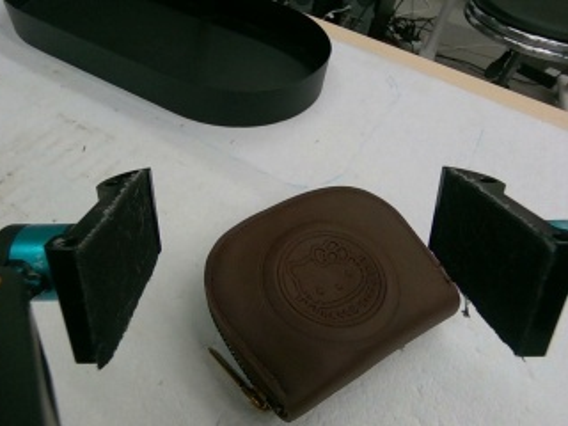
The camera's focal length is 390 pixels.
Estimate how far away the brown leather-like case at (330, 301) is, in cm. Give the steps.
True size ≈ 8.1 cm
Edges: (269, 210), (373, 365)
Size in the image = √((373 − 269)² + (365 − 210)²) = 187 px
Depth = focal length × true size / size in the image = 390 × 8.1 / 187 = 16.9 cm
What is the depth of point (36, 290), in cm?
7.8
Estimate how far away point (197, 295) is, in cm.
18.5
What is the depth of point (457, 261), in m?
0.10
